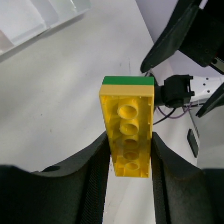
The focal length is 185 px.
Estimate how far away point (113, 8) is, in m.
0.513
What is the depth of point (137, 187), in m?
0.513
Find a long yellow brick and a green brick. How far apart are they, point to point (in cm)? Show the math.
Long yellow brick: pixel (128, 139), depth: about 12.7 cm
Green brick: pixel (128, 80), depth: about 10.6 cm
Gap across the image: about 3.7 cm
Depth gap = 12.7 - 10.6 = 2.1 cm
Straight-line distance = sqrt(gap across the image^2 + depth gap^2) = sqrt(3.7^2 + 2.1^2) = 4.3 cm
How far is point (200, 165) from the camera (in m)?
1.384
